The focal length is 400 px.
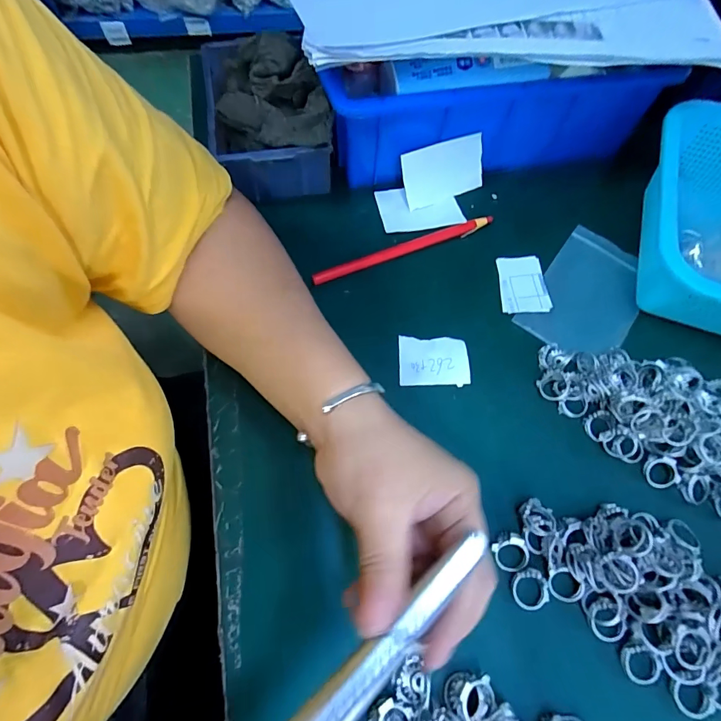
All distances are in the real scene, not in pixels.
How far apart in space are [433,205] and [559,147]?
130 millimetres

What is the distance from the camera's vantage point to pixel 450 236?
1.159ft

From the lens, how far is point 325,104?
12.18 inches

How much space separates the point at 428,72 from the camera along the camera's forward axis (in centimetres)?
29.7

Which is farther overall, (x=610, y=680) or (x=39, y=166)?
(x=610, y=680)

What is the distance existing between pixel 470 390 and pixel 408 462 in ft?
0.401

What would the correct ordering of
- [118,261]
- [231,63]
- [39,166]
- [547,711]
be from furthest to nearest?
[231,63] → [547,711] → [118,261] → [39,166]

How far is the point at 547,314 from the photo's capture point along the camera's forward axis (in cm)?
32.4

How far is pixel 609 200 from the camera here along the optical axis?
0.396m

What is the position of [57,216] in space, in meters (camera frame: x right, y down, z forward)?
(-0.119, -0.057, 0.159)

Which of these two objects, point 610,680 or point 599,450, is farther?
point 599,450

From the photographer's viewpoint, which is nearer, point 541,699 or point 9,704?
point 9,704

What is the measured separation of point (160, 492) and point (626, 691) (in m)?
0.289

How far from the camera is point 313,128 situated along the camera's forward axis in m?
0.306

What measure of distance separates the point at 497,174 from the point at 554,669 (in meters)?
0.385

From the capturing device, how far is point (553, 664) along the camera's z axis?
0.240 m

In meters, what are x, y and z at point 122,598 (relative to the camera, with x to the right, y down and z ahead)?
(-0.118, 0.118, 0.200)

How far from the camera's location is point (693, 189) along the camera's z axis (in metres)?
0.339

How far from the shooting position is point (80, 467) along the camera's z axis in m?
0.173

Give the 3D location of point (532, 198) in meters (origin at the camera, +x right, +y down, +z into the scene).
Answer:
(0.163, -0.153, 0.383)

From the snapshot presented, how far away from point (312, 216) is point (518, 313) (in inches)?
7.77

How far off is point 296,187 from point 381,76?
120 millimetres

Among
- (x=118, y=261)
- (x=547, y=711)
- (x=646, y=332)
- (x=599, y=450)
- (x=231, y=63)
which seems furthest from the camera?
(x=231, y=63)
